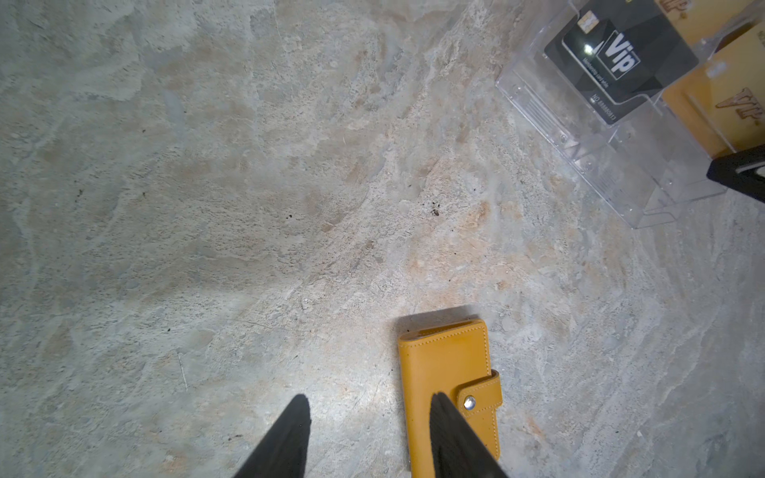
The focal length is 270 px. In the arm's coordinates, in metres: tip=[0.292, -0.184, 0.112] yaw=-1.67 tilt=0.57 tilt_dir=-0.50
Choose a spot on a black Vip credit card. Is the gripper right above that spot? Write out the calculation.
Black Vip credit card: at (620, 52)
Going straight down, the gripper lands at: (337, 333)
Gap right in the image: about 0.210 m
Gap up in the image: about 0.198 m
Image right, in the arm's axes = (cos(yaw), sin(yaw)) = (cos(-1.67), sin(-1.67)) = (-0.099, -0.995)
Image up, in the arm's axes = (-sin(yaw), cos(yaw)) = (0.995, -0.099)
Move = gap right * image right + gap up * image up = 0.210 * (-0.099, -0.995) + 0.198 * (0.995, -0.099) = (0.176, -0.229) m
Target = tip + move = (0.292, -0.184) + (0.176, -0.229) = (0.468, -0.413) m
Distance to move = sqrt(0.176^2 + (-0.229)^2) = 0.289 m
Lined up (within 0.02 m)? 0.289 >= 0.02, so no
